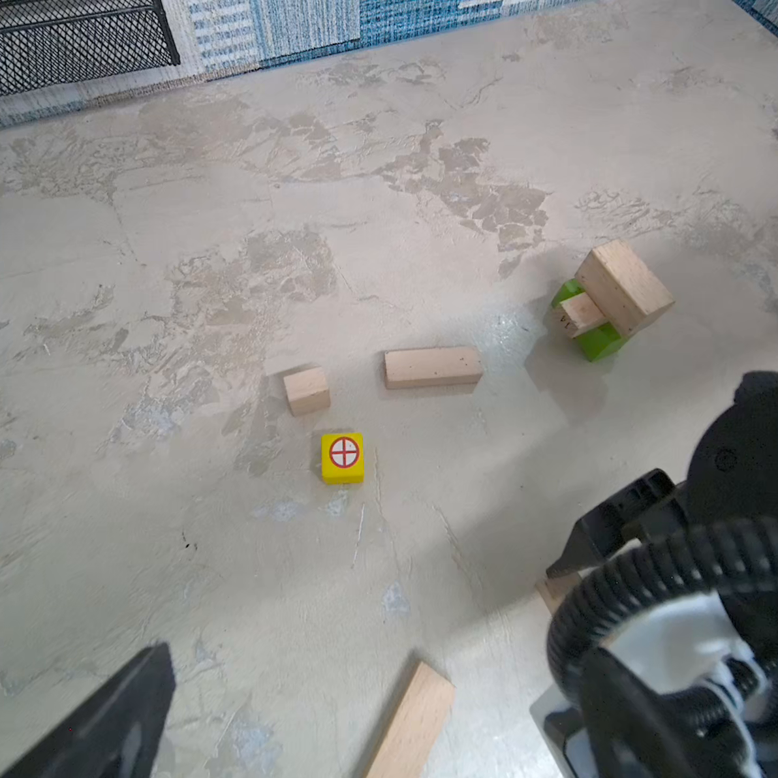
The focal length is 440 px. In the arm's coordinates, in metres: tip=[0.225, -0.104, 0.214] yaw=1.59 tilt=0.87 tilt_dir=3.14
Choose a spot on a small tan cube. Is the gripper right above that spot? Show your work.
Small tan cube: at (307, 387)
Going straight down, the gripper lands at: (363, 595)
Error right in the picture ≈ -0.041 m
Error up in the picture ≈ 0.128 m
Picture right, in the arm's axes = (cos(yaw), sin(yaw)) = (cos(1.59), sin(1.59)) = (-0.019, 1.000)
Picture up, in the arm's axes = (-sin(yaw), cos(yaw)) = (-1.000, -0.019)
Move = error right * picture right + error up * picture up = -0.041 * (-0.019, 1.000) + 0.128 * (-1.000, -0.019) = (-0.127, -0.043) m
New position = tip + move = (0.225, -0.104) + (-0.127, -0.043) = (0.098, -0.147) m
Distance to move = sqrt((-0.127)^2 + (-0.043)^2) = 0.134 m
Lined up (within 0.02 m)? 0.134 >= 0.02, so no
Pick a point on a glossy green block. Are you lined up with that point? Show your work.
Glossy green block: at (603, 341)
Going straight down, the gripper lands at: (363, 595)
Error right in the picture ≈ 0.189 m
Error up in the picture ≈ 0.168 m
Picture right, in the arm's axes = (cos(yaw), sin(yaw)) = (cos(1.59), sin(1.59)) = (-0.019, 1.000)
Picture up, in the arm's axes = (-sin(yaw), cos(yaw)) = (-1.000, -0.019)
Move = error right * picture right + error up * picture up = 0.189 * (-0.019, 1.000) + 0.168 * (-1.000, -0.019) = (-0.172, 0.186) m
New position = tip + move = (0.225, -0.104) + (-0.172, 0.186) = (0.053, 0.082) m
Distance to move = sqrt((-0.172)^2 + 0.186^2) = 0.253 m
Lined up (within 0.02 m)? 0.253 >= 0.02, so no
